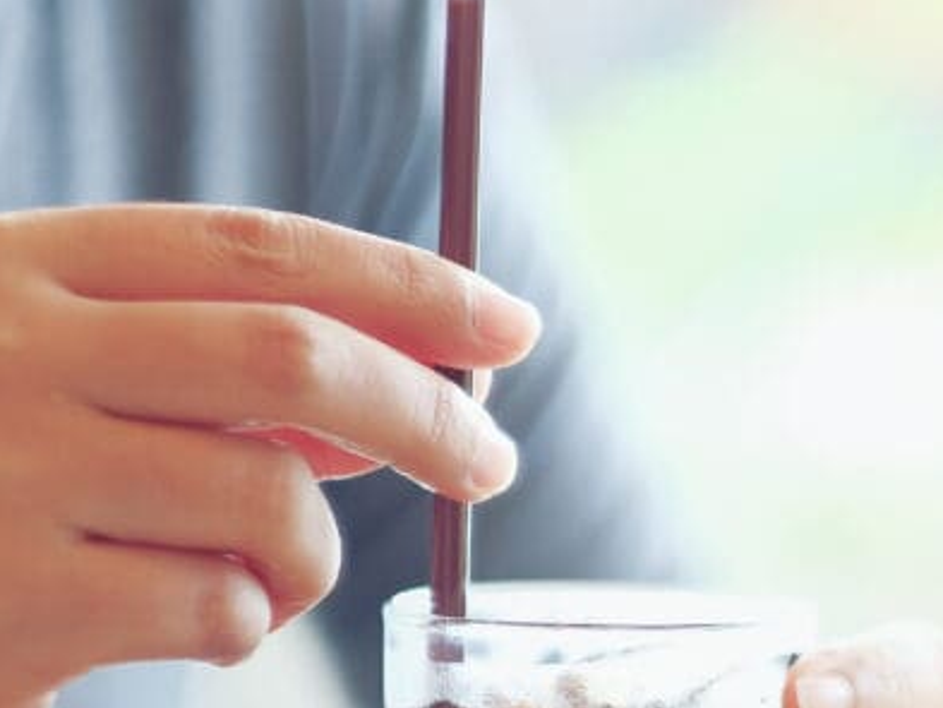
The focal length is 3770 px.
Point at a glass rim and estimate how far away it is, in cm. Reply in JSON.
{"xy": [603, 608], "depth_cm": 62.2}
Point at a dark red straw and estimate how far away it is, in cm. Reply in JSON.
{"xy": [464, 253], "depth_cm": 58.9}
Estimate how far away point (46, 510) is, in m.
0.562
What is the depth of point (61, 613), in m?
0.569
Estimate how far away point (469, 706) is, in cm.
58.0
